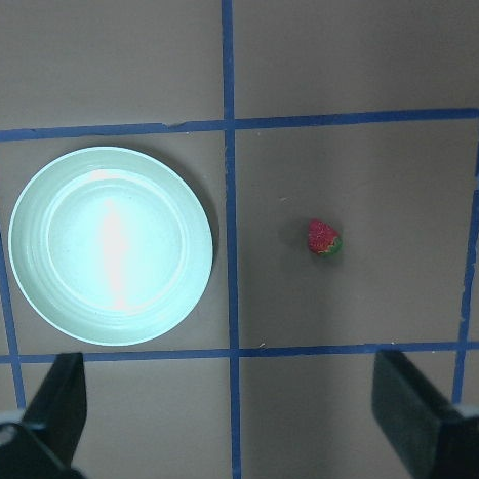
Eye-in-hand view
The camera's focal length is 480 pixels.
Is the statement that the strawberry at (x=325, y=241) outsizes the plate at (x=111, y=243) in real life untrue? yes
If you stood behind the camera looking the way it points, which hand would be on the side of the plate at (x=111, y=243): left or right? left
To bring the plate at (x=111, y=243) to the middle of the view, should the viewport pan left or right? left
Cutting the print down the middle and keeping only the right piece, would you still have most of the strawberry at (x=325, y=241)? yes
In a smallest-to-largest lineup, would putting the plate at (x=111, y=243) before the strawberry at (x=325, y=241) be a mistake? yes
